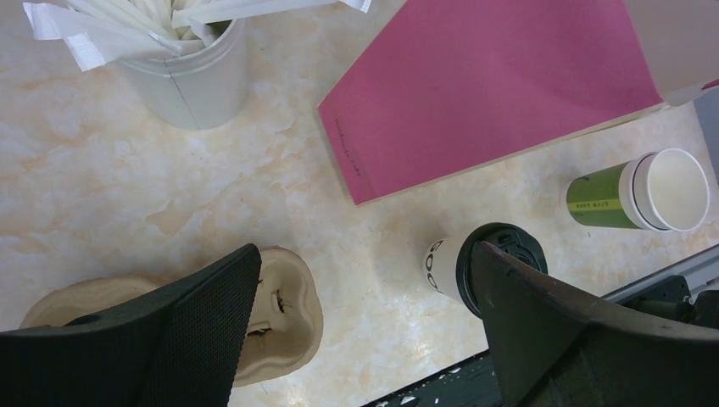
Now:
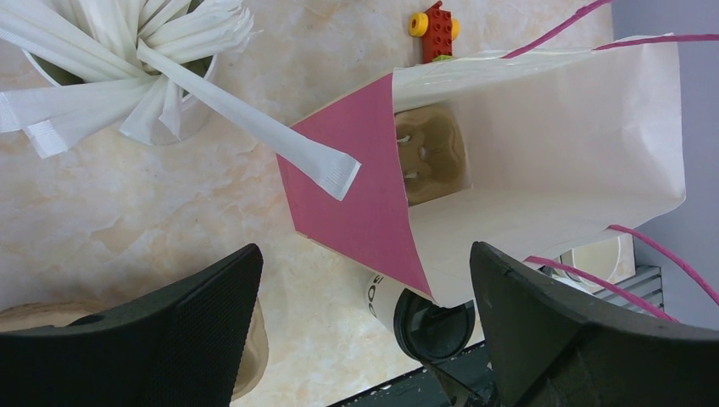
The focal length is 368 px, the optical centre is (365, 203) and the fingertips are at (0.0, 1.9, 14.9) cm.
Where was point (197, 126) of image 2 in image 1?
[235, 108]
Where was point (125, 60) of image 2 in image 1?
[161, 27]
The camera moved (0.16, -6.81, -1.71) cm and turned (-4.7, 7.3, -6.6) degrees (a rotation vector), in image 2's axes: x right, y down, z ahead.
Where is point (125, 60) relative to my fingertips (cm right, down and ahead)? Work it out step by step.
Same point in image 1: (161, 27)
Lens distortion: small
Corrected for the turn = (161, 27) rotated by (4.7, -7.3, 6.6) degrees = (110, -57)
Disparity in y = -57 - 60 = -117 px
Pixels from centre = -57 - 203 = -260 px
Depth = (focal length · move down - pixels from centre · move ahead) / disparity = (368 · (-6.81) - (-260) · (-1.71)) / (-117) = (-2506.08 - 444.6) / (-117) = -2950.68 / (-117) = 25.2 cm
Right of the camera ≈ -16.6 cm
Down from the camera ≈ -10.0 cm
Offset = (right, down, depth) - fingertips = (-16.6, -10.0, 25.2) - (0.0, 1.9, 14.9) = (-16.6, -11.9, 10.3) cm
Between the fingers? no
